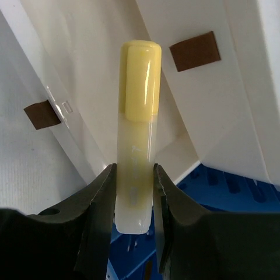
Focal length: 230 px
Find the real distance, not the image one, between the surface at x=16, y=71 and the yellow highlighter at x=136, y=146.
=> 21.4 cm
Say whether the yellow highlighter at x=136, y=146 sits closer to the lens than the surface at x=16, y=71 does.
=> yes
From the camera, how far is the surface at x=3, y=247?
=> 3.5 cm
